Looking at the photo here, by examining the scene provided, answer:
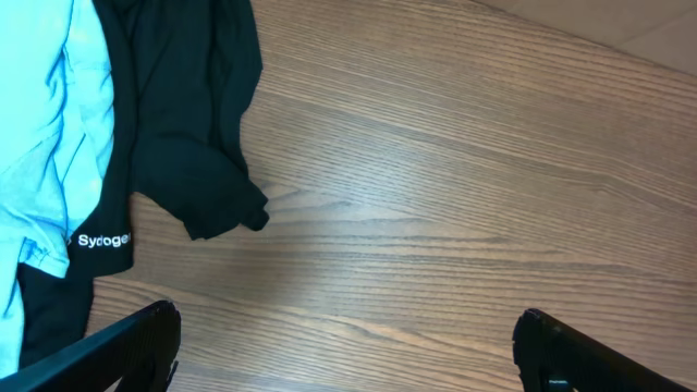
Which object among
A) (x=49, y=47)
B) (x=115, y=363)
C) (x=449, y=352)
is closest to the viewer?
(x=115, y=363)

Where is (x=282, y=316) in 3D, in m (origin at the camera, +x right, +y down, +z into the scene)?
(-0.069, 0.122, 0.360)

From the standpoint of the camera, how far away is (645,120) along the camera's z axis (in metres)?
0.435

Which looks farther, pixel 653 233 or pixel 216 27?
pixel 653 233

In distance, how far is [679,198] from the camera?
440 mm

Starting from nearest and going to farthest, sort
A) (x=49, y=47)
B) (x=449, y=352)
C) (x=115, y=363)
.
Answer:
(x=115, y=363)
(x=49, y=47)
(x=449, y=352)

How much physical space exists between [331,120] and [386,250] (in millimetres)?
150

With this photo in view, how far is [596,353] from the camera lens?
0.068 metres

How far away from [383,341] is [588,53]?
0.416m

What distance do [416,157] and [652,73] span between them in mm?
330

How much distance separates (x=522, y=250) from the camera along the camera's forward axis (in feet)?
1.327

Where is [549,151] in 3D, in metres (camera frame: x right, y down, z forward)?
(0.234, -0.053, 0.413)

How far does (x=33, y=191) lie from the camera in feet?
0.976

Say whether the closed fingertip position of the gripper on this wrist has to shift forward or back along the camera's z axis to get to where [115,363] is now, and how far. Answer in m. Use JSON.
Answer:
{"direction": "back", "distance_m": 0.025}

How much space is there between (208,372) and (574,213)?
0.440 metres

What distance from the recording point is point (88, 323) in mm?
331

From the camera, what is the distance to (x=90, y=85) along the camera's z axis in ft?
1.023

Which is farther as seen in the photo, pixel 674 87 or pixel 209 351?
pixel 674 87

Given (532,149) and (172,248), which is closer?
(172,248)

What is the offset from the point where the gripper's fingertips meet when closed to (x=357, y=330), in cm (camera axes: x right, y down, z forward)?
(0.9, 10.7, 27.7)

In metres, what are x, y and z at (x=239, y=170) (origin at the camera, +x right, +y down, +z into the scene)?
(-0.106, -0.025, 0.339)

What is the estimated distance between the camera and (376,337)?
0.375m

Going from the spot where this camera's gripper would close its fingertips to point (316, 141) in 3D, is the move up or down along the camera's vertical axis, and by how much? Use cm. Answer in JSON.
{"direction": "up", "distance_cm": 9.2}

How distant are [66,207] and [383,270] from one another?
0.304 metres

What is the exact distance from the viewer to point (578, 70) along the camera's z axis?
0.421 m

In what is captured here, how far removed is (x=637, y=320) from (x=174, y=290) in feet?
1.747

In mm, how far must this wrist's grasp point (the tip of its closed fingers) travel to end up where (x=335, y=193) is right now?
280
